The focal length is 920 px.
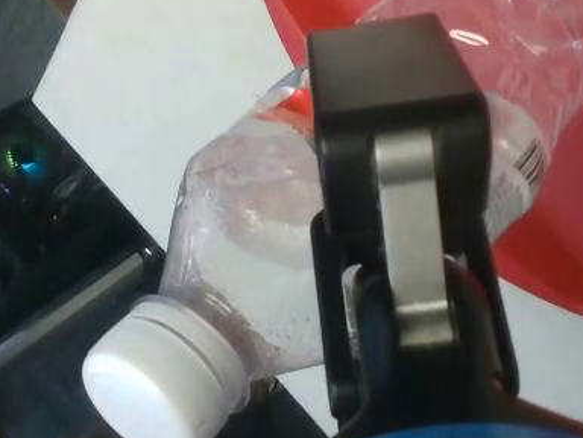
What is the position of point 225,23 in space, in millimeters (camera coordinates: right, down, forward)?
(-36, -105, 509)

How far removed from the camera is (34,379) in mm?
2472

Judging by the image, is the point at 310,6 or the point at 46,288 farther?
the point at 46,288

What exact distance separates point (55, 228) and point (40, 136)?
0.521 ft

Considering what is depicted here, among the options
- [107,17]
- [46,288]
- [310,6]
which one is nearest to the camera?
[310,6]

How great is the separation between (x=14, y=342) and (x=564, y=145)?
4.018 feet

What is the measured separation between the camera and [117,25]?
1.826 ft

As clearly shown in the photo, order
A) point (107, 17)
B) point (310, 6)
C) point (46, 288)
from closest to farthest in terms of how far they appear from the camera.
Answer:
point (310, 6) → point (107, 17) → point (46, 288)

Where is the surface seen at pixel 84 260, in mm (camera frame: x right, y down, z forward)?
(-350, 70, 1552)

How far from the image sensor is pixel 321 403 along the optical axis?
0.608m

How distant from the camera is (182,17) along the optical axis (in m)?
0.524

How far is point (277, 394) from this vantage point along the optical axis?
1.818m

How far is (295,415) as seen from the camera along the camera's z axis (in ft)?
5.990

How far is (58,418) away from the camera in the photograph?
250.0 cm

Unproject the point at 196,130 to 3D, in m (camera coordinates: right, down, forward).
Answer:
(-0.057, -0.053, 0.558)

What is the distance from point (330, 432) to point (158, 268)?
3.732ft

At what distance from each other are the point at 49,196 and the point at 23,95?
0.602m

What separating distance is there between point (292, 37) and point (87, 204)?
1057mm

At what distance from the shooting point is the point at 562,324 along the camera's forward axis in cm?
47.4

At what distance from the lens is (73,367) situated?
2.325m

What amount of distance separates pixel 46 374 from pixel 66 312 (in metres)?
0.938

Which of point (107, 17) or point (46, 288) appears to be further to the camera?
point (46, 288)
